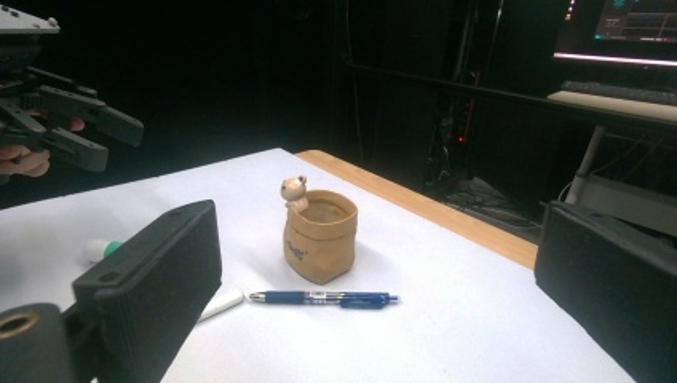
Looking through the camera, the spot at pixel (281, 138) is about 151 centimetres away.
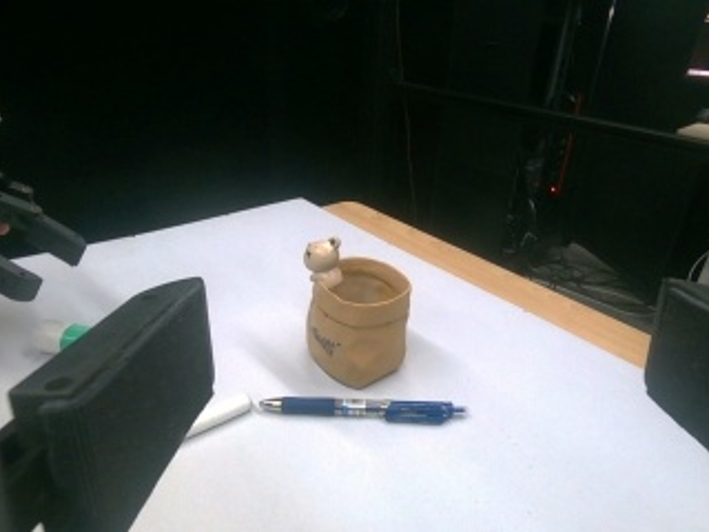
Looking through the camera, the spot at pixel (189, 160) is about 123 centimetres away.
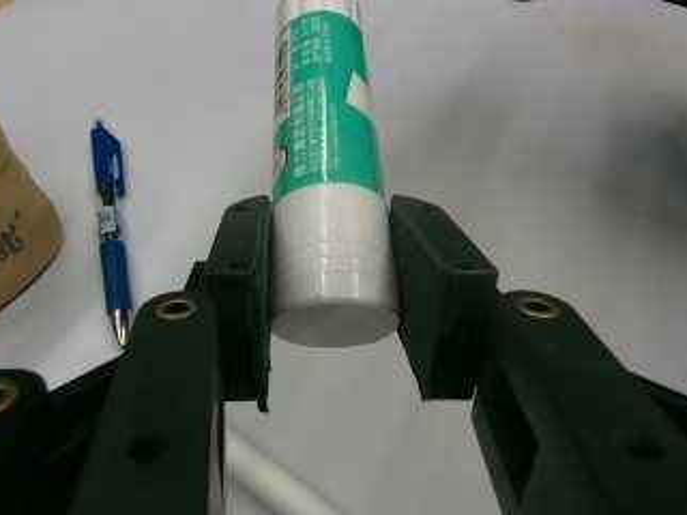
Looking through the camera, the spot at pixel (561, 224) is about 25 centimetres away.
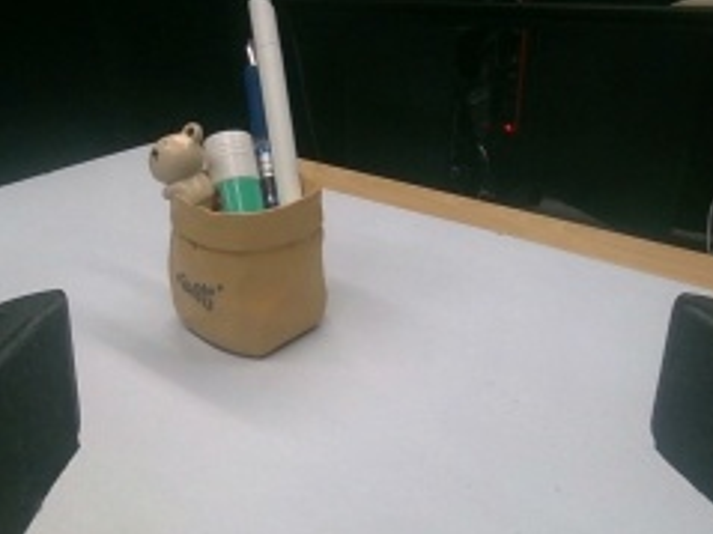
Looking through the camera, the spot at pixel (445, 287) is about 39 centimetres away.
